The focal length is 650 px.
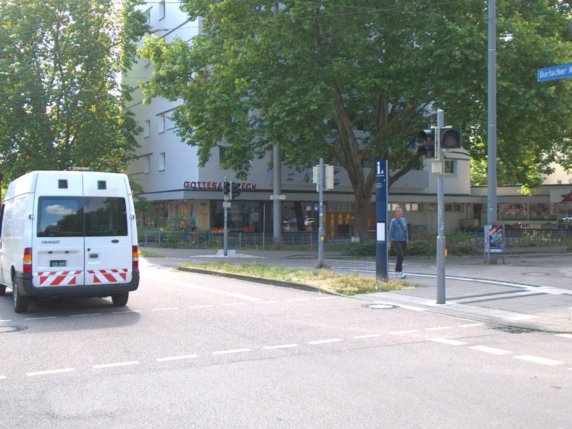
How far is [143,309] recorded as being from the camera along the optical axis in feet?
36.1

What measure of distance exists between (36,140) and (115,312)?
38.3m

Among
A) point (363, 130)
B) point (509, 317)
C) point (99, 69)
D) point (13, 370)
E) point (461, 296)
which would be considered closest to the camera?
point (13, 370)

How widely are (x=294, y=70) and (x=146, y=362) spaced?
2134cm

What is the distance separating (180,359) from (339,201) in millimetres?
43145

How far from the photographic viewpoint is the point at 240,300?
13.0 meters

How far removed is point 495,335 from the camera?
30.3 ft

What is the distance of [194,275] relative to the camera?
62.1ft

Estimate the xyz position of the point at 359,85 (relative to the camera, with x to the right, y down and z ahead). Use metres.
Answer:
(3.15, -5.25, 27.68)

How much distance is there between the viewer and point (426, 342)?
28.1ft

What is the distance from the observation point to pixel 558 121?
25.5 m

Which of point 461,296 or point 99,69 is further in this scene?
point 99,69

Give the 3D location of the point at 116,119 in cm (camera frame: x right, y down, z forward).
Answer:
(-1288, -690, 4906)

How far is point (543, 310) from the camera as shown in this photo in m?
11.7

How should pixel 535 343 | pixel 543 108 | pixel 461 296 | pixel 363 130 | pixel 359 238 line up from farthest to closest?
pixel 363 130
pixel 359 238
pixel 543 108
pixel 461 296
pixel 535 343

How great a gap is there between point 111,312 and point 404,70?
1904 centimetres

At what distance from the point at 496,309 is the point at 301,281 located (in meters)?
5.33

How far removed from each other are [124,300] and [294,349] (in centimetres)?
441

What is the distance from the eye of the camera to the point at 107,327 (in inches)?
388

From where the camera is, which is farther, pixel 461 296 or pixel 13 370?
pixel 461 296

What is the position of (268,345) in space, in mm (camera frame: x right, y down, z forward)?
(-226, 1618, 8450)

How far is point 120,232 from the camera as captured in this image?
1119 cm
